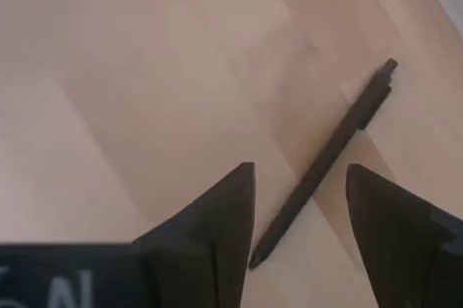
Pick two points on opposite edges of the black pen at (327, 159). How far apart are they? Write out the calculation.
Actual size: about 15.2 cm
Opposite edges: (250, 269), (396, 62)
Size in the image = sqrt((396 - 250)^2 + (269 - 62)^2) = 253 px
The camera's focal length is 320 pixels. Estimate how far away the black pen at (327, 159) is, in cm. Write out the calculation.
Depth = focal length * actual size / size in the image = 320 * 15.2 / 253 = 19.2 cm
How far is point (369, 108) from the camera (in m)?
0.192
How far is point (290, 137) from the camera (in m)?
0.194
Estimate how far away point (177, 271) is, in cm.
4.6
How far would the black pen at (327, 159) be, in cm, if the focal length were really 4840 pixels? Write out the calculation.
Depth = focal length * actual size / size in the image = 4840 * 15.2 / 253 = 290.8 cm
